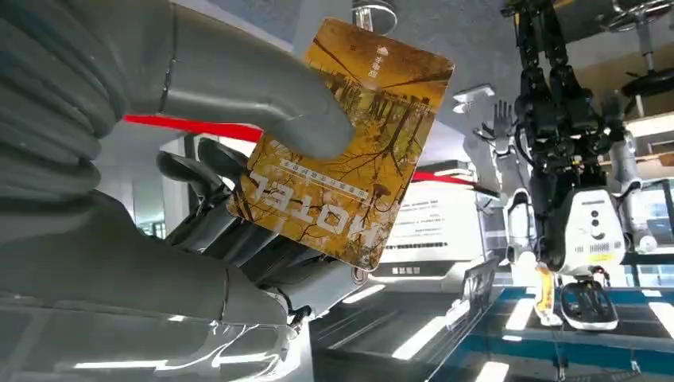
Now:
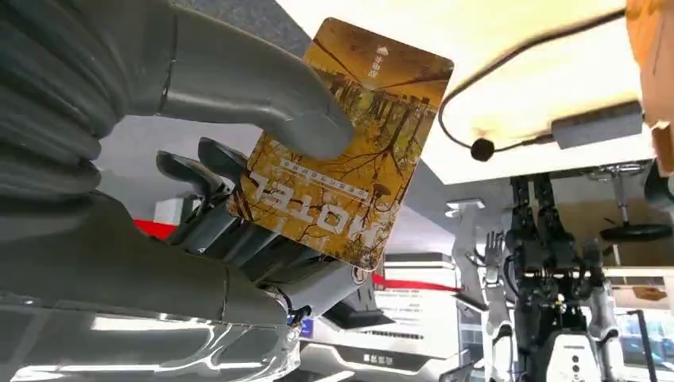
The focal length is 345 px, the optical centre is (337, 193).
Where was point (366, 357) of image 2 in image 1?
[395, 270]
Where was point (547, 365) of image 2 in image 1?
[565, 224]
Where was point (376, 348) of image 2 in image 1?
[403, 260]
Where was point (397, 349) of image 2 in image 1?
[423, 259]
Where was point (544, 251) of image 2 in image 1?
[558, 112]
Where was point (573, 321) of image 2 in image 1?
[592, 180]
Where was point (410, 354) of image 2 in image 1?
[436, 261]
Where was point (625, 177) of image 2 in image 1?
[652, 23]
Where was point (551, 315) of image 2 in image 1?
[568, 177]
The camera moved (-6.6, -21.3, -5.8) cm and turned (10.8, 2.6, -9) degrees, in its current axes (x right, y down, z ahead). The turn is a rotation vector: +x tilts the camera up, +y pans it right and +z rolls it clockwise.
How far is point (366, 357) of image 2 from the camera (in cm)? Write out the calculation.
Same point in image 1: (395, 270)
Lens distortion: small
Without the rotation = (395, 270) rotated by (-10.8, -2.6, 9) degrees = (363, 349)
Disparity in y = 349 − 357 = -8 px, too small to triangulate
Estimated depth ≈ 708.1 cm
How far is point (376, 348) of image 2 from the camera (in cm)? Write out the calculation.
Same point in image 1: (403, 260)
Lens distortion: small
Without the rotation = (403, 260) rotated by (-10.8, -2.6, 9) degrees = (373, 339)
Disparity in y = 339 − 348 = -9 px, too small to triangulate
Estimated depth ≈ 705.6 cm
